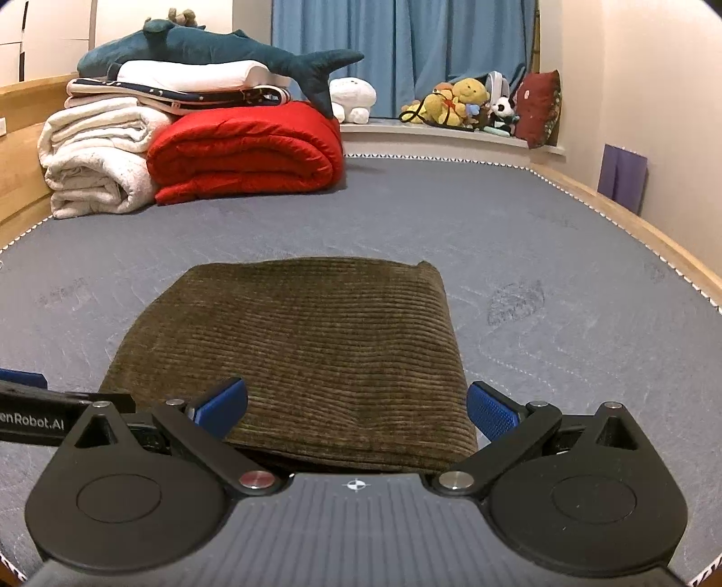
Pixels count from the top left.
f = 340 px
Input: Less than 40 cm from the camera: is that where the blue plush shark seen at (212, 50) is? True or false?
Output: false
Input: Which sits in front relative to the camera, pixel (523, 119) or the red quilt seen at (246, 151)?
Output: the red quilt seen at (246, 151)
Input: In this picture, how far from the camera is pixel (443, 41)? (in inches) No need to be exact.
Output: 59 in
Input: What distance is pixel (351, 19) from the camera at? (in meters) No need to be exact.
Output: 1.46 m
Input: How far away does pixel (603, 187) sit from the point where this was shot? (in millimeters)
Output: 1022 mm
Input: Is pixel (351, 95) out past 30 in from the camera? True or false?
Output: true
